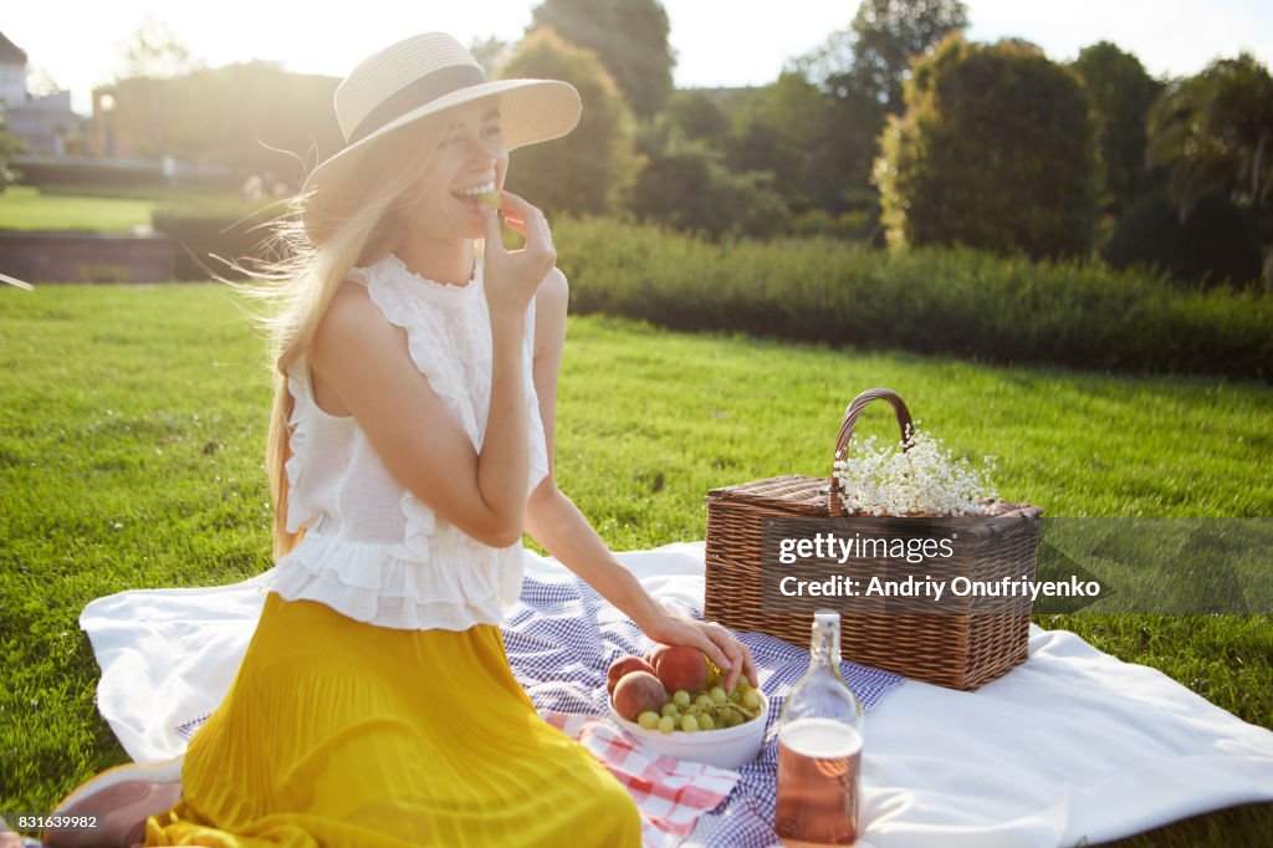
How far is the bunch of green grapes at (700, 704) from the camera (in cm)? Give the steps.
Opposite edges: (636, 721), (764, 702)
Real span: about 34.0 cm
Apparent span = sqrt((764 - 636)^2 + (721 - 702)^2) = 129 px
Focal length: about 1030 px
Depth = focal length * real span / apparent span = 1030 * 34.0 / 129 = 271.5 cm
